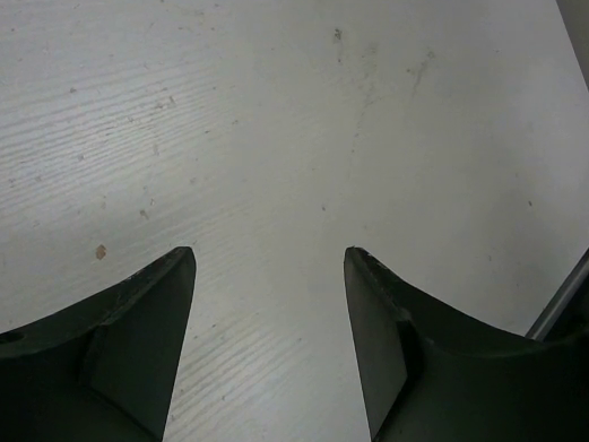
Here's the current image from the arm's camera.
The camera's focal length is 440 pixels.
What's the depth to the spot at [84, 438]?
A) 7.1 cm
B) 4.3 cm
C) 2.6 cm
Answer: A)
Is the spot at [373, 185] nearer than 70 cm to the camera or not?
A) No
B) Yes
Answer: B)
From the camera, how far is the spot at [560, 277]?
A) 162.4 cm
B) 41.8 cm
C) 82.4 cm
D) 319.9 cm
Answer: B)
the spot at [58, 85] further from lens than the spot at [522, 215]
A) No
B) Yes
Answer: A)
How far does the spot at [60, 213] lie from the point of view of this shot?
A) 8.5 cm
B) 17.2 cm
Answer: B)
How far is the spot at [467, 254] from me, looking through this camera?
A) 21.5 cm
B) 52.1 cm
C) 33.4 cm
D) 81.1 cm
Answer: C)
